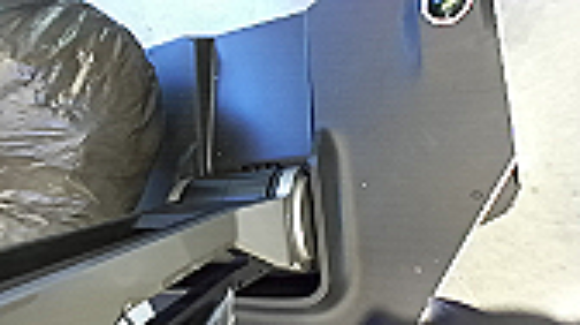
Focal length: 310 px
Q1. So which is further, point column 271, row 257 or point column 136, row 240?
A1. point column 271, row 257

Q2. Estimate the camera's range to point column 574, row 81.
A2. 528 millimeters

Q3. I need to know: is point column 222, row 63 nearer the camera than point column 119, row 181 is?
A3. no

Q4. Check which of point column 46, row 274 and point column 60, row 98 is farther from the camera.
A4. point column 60, row 98

